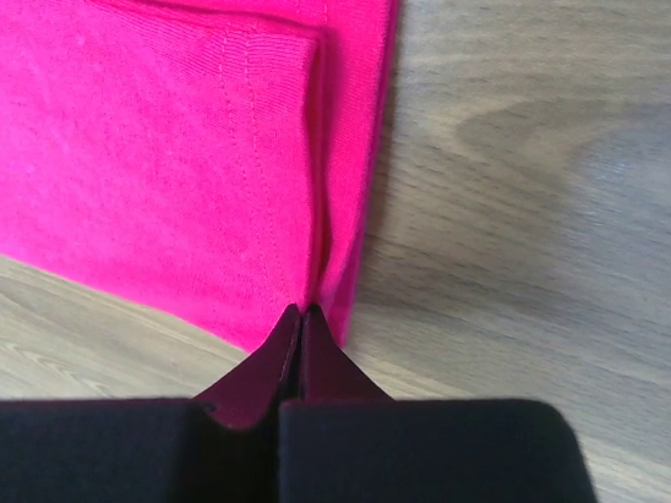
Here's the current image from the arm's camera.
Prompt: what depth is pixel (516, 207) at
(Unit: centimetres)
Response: It's roughly 11.2 cm from the lens.

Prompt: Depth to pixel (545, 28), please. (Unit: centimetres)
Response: Maybe 8.8 cm.

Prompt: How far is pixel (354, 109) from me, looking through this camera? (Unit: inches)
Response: Pixel (354, 109) sits about 4.3 in away.

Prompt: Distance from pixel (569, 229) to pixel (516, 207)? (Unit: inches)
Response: Somewhere around 0.5 in.

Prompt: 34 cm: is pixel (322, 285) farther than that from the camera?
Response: No.

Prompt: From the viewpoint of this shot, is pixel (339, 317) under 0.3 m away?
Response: Yes.

